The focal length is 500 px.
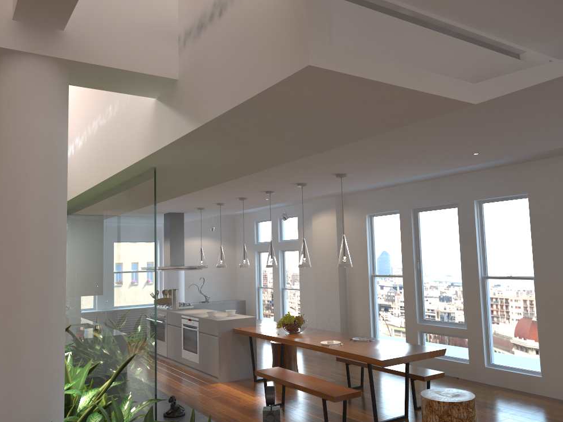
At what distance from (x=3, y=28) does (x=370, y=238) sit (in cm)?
678

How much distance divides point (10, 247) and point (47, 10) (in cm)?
101

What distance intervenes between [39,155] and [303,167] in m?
3.00

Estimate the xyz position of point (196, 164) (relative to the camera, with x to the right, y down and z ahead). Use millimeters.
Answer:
(-552, -302, 3292)

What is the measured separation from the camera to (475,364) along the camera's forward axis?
21.3ft

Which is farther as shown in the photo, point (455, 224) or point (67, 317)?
point (455, 224)

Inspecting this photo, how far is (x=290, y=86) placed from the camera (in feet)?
6.06

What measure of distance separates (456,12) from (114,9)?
1610mm

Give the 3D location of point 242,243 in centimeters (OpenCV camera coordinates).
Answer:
(-91, 76, 1178)

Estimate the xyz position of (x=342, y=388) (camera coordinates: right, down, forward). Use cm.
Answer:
(59, 170, 484)

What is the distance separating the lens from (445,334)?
272 inches

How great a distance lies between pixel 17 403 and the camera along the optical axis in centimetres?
210

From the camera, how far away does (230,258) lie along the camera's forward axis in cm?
1192

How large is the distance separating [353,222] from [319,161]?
13.3 ft

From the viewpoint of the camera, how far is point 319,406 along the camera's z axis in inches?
221

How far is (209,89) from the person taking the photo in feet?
7.50

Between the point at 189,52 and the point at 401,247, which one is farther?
the point at 401,247

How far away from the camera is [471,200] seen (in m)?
6.62

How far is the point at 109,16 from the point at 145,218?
4.63 ft

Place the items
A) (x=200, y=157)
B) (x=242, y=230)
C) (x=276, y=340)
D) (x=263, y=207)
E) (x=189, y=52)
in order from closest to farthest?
(x=189, y=52) → (x=200, y=157) → (x=276, y=340) → (x=263, y=207) → (x=242, y=230)

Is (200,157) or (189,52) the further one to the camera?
(200,157)

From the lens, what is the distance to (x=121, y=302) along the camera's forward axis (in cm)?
385

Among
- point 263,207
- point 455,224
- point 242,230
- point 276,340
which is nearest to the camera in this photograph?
point 276,340
